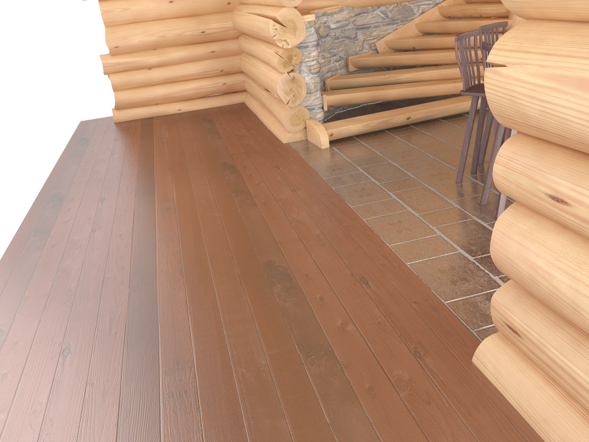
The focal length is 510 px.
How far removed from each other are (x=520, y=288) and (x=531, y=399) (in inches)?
19.6

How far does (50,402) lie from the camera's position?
2.72 meters

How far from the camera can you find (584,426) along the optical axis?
2039 millimetres

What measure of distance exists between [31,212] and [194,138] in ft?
8.62

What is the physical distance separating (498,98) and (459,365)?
1359mm

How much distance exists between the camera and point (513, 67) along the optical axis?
1.97 metres

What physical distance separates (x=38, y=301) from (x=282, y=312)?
1.83m

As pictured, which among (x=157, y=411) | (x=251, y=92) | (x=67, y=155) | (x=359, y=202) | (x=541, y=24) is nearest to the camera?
(x=541, y=24)

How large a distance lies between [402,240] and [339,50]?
4.52m

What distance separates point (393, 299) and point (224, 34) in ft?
22.7

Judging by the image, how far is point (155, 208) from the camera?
16.6ft

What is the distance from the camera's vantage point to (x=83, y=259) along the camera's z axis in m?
4.22

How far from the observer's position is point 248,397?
259 centimetres

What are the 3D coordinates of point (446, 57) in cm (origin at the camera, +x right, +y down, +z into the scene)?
(215, -230, 720)

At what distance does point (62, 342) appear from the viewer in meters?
3.20

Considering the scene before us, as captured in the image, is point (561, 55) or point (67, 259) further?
point (67, 259)

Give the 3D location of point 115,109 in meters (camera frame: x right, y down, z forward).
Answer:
(-3.13, -1.95, 8.92)

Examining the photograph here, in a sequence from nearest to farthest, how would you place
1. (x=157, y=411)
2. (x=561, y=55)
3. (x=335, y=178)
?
(x=561, y=55) < (x=157, y=411) < (x=335, y=178)

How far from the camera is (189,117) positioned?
8.68 metres

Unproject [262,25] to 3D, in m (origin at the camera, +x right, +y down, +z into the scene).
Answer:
(-0.40, -2.42, 6.32)

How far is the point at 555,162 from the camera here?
1.96 meters

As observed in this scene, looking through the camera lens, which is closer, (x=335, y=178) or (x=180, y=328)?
(x=180, y=328)
